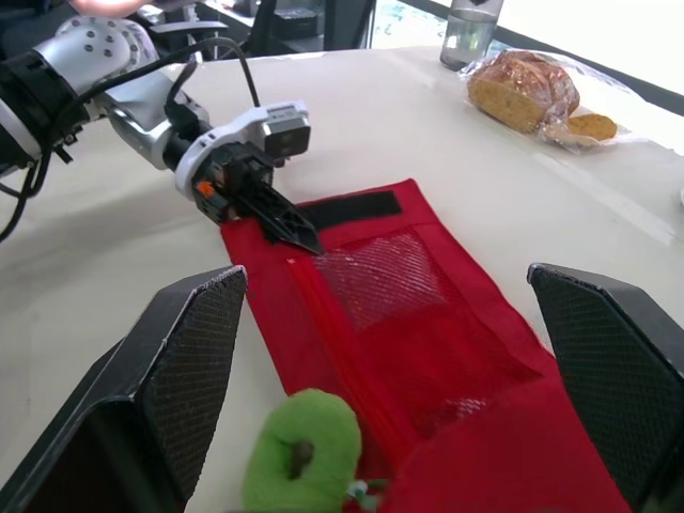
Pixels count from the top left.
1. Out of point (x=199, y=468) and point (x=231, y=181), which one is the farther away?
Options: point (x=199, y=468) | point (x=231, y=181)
point (x=231, y=181)
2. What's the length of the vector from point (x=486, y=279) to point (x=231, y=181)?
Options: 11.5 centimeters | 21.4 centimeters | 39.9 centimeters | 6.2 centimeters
21.4 centimeters
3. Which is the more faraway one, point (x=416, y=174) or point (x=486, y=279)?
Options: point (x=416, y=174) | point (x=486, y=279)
point (x=416, y=174)
